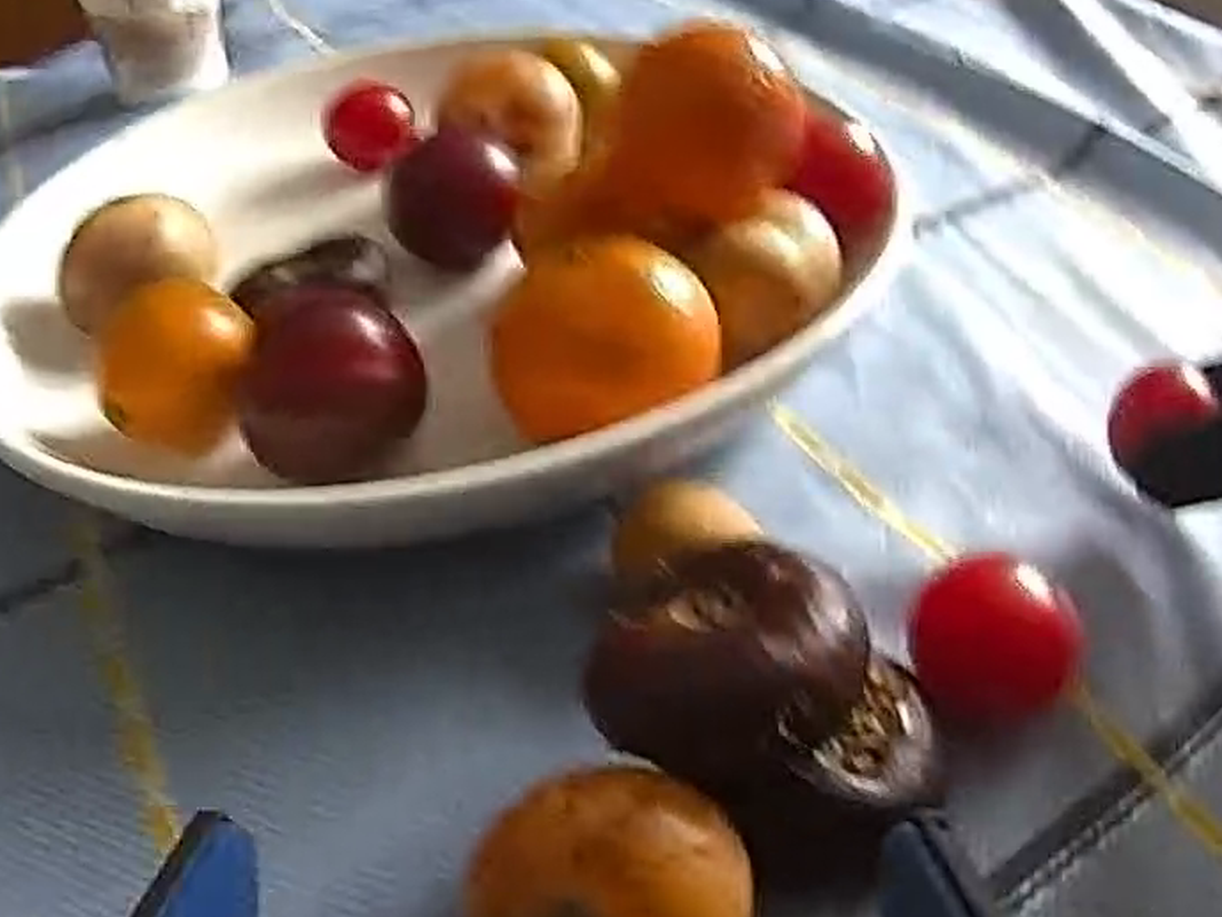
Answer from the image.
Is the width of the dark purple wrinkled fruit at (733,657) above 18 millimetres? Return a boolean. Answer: True
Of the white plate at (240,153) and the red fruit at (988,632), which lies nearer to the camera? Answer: The red fruit
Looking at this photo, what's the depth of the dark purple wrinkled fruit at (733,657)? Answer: 15.0 centimetres
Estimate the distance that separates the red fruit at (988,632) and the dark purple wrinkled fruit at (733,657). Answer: 5.5 centimetres
